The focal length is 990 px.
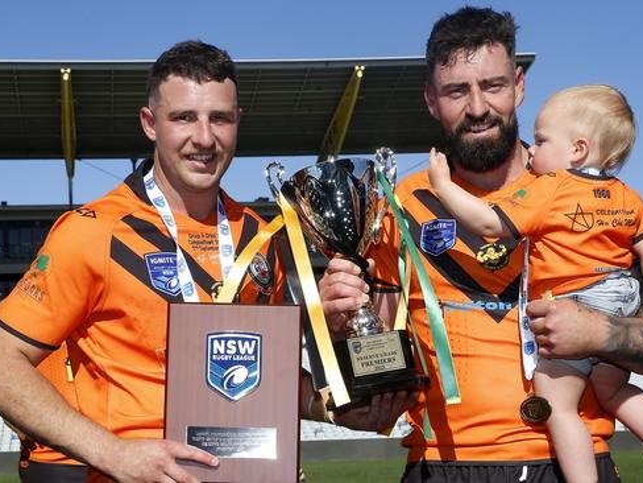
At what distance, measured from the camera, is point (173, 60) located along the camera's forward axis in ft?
9.61

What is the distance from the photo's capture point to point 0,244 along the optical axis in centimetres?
3158

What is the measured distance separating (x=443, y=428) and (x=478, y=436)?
11 cm

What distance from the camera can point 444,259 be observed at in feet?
9.96

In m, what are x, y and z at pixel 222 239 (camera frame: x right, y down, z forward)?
(-0.30, -0.01, 3.01)

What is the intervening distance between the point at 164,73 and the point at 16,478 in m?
14.3

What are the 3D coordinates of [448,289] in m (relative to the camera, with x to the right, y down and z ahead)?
(0.39, 0.15, 3.00)

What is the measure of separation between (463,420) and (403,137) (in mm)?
26580

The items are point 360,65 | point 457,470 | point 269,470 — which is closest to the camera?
point 269,470

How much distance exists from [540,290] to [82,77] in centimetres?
2258

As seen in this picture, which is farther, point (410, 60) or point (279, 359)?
point (410, 60)

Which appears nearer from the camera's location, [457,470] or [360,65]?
[457,470]

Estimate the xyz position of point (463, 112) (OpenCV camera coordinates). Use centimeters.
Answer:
(43, -39, 300)

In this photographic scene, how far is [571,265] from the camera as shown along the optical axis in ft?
9.88

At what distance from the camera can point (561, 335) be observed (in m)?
2.71

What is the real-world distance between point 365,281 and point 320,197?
0.31m

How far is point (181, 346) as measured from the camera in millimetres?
2404

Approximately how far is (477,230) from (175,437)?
109 centimetres

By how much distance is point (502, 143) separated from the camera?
3.02 meters

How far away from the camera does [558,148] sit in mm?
3214

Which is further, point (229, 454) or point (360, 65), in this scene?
point (360, 65)

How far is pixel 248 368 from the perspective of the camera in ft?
7.89

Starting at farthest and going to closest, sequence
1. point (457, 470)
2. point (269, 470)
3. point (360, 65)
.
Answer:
point (360, 65) → point (457, 470) → point (269, 470)
